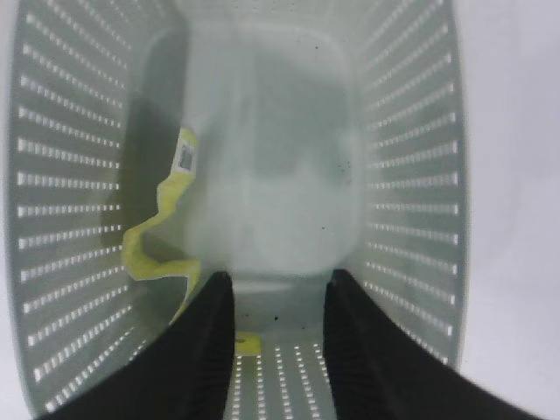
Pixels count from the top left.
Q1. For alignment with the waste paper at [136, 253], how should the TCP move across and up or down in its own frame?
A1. 2.7 inches to the left and 1.7 inches down

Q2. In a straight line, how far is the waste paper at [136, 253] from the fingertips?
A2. 4.7 inches

